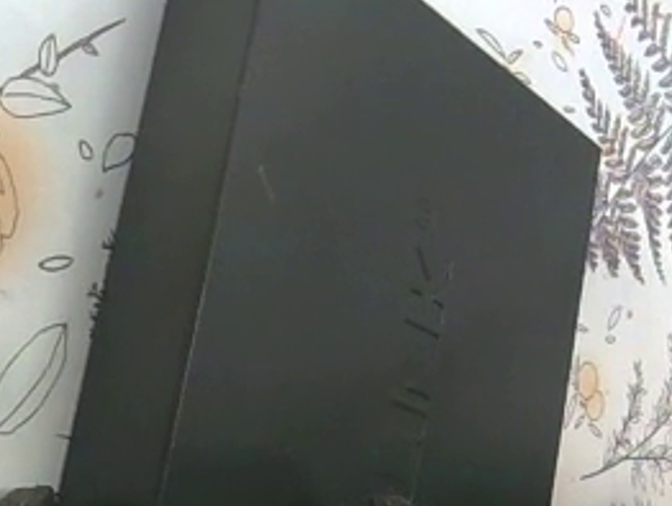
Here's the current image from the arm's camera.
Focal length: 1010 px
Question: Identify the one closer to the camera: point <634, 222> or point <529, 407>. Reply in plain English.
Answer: Point <529, 407>, by the look of it.

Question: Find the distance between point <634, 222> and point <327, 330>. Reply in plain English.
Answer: Approximately 158 mm.

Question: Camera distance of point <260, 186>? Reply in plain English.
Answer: Close to 149 mm.

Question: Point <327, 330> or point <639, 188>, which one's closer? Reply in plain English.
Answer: Point <327, 330> is closer to the camera.

